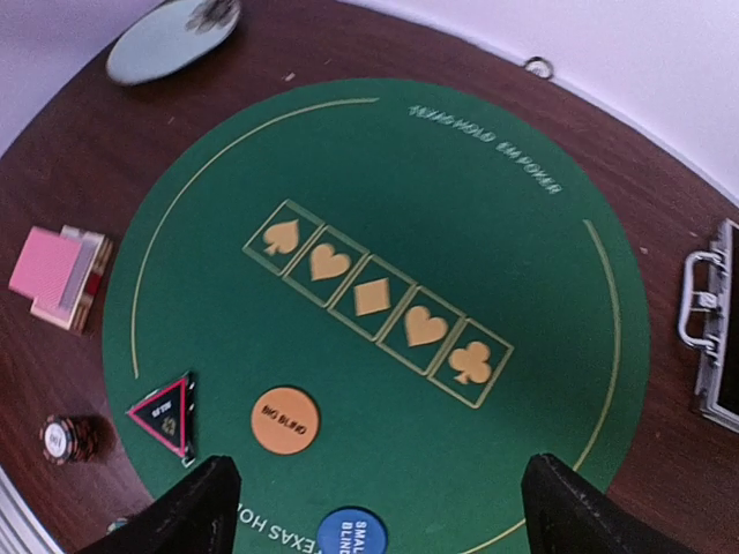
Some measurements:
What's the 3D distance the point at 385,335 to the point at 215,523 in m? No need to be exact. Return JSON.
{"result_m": 0.22}
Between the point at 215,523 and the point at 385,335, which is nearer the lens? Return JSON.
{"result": "point at 215,523"}
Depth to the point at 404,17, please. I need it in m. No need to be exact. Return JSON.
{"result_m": 0.44}
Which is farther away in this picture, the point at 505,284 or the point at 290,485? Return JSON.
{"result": "point at 505,284"}
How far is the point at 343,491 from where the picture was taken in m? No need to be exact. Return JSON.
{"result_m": 0.25}
